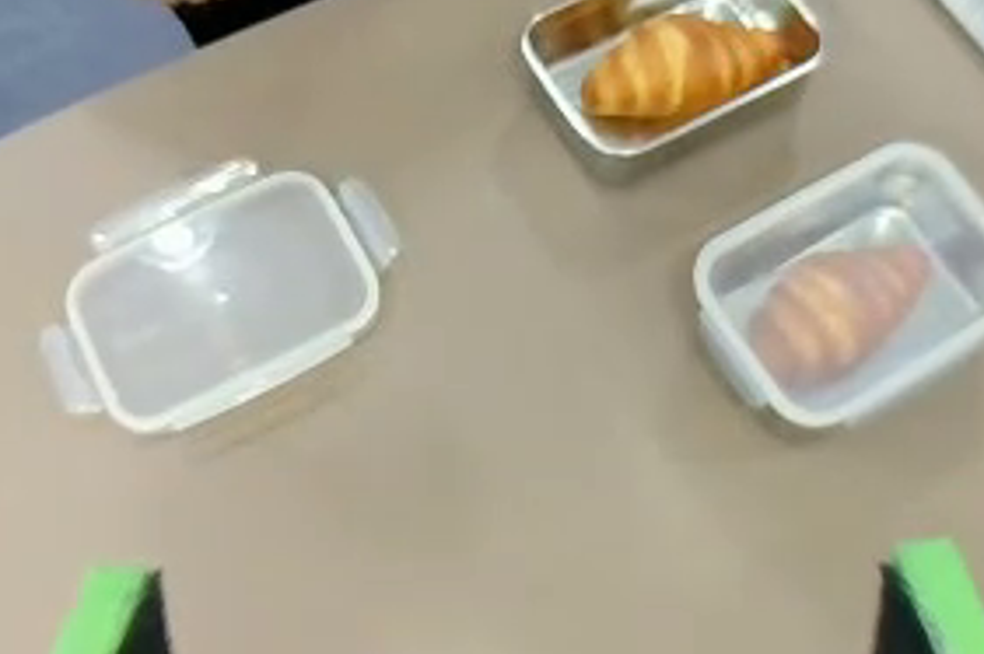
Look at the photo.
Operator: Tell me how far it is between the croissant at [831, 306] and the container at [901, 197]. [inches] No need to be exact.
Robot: 4 inches
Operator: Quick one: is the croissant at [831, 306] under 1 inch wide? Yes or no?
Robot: no
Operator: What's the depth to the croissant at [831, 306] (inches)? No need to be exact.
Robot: 29 inches
